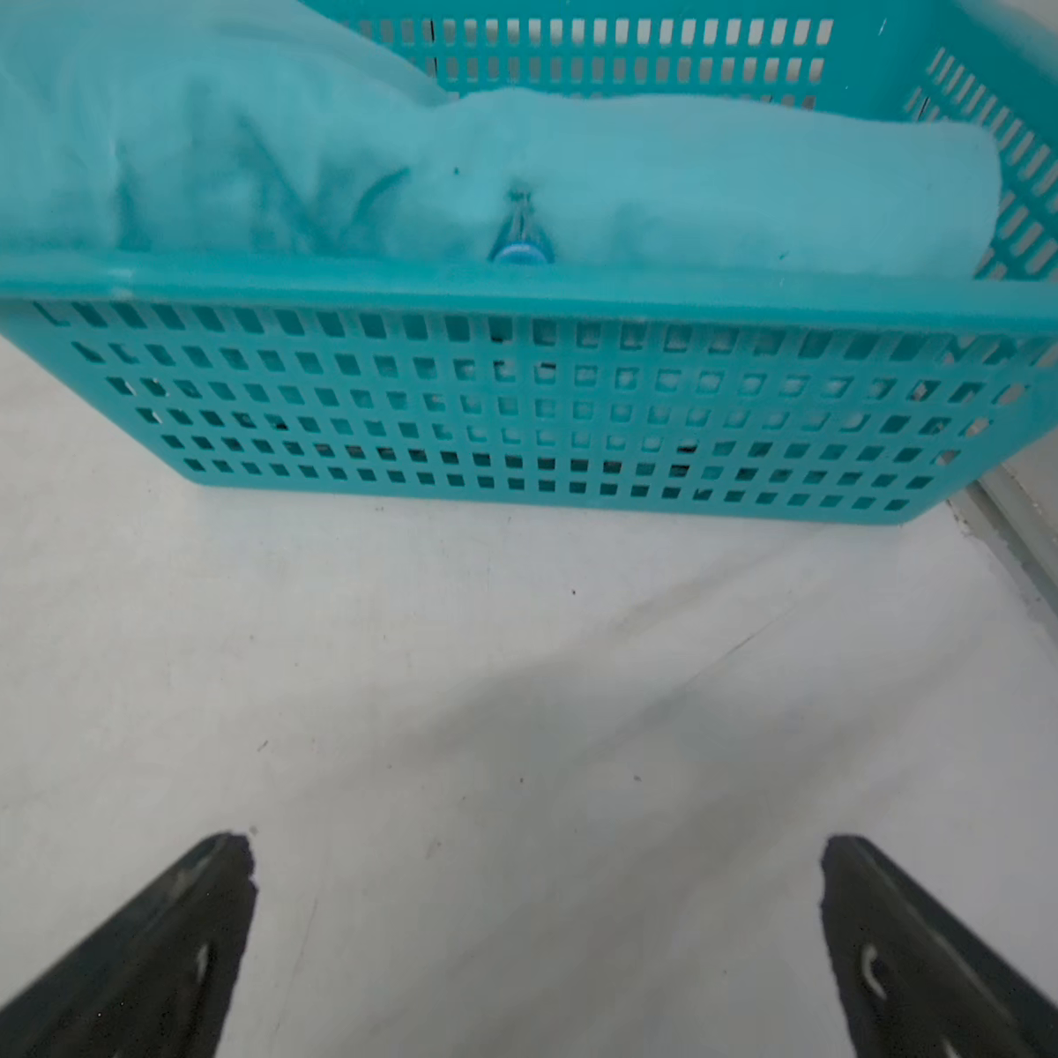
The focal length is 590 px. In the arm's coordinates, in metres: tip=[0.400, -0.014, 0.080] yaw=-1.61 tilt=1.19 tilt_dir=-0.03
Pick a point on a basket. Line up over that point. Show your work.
Basket: at (536, 413)
Spot straight below the gripper: (551, 941)
Offset right in the picture ≈ -0.005 m
Offset up in the picture ≈ 0.115 m
Picture right, in the arm's axes = (cos(yaw), sin(yaw)) = (cos(-1.61), sin(-1.61)) = (-0.039, -0.999)
Picture up, in the arm's axes = (-sin(yaw), cos(yaw)) = (0.999, -0.039)
Move = offset right × picture right + offset up × picture up = -0.005 × (-0.039, -0.999) + 0.115 × (0.999, -0.039) = (0.115, 0.001) m
New position = tip + move = (0.400, -0.014) + (0.115, 0.001) = (0.515, -0.013) m
Length of the move = √(0.115² + 0.001²) = 0.115 m
Lined up before moving (within 0.02 m)? 0.115 ≥ 0.02, so no
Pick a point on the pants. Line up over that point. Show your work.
Pants: at (445, 166)
Spot straight below the gripper: (551, 941)
Offset right in the picture ≈ -0.024 m
Offset up in the picture ≈ 0.127 m
Picture right, in the arm's axes = (cos(yaw), sin(yaw)) = (cos(-1.61), sin(-1.61)) = (-0.039, -0.999)
Picture up, in the arm's axes = (-sin(yaw), cos(yaw)) = (0.999, -0.039)
Move = offset right × picture right + offset up × picture up = -0.024 × (-0.039, -0.999) + 0.127 × (0.999, -0.039) = (0.128, 0.019) m
New position = tip + move = (0.400, -0.014) + (0.128, 0.019) = (0.528, 0.005) m
Length of the move = √(0.128² + 0.019²) = 0.129 m
Lined up before moving (within 0.02 m)? 0.129 ≥ 0.02, so no
